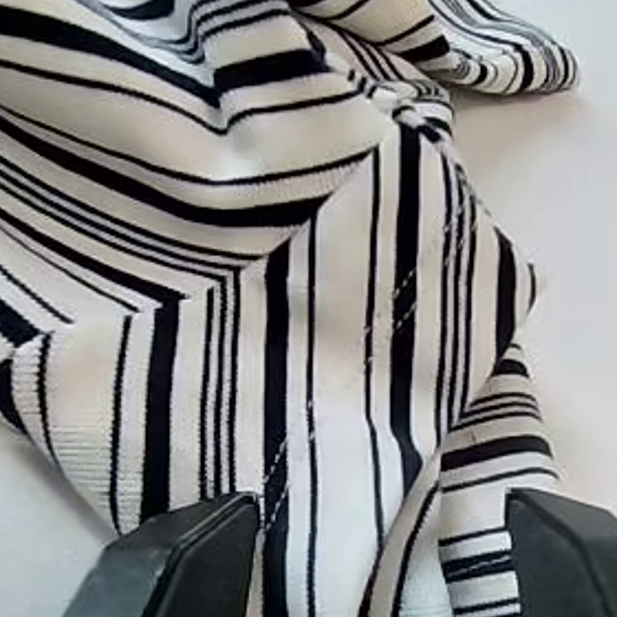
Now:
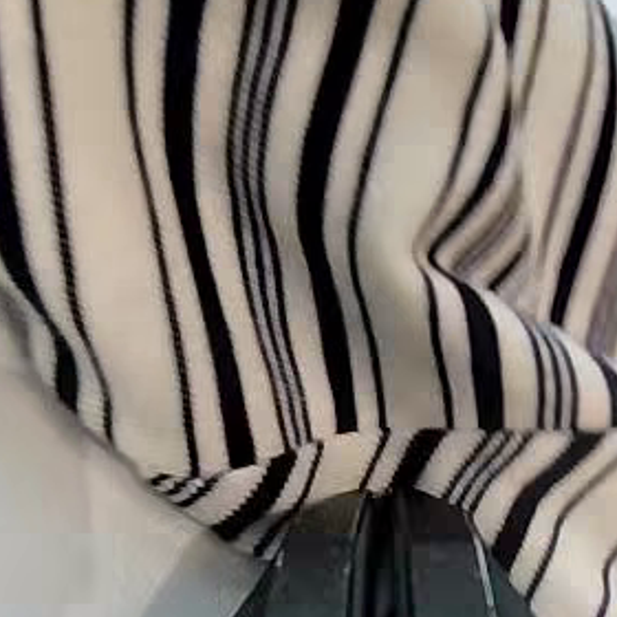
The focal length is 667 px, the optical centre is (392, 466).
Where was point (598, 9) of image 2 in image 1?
out of view
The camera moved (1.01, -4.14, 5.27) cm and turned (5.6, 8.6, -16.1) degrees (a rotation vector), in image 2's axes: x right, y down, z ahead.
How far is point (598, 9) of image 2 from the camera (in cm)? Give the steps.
In image 1: out of view, so can't triangulate
Depth ≈ 10.7 cm
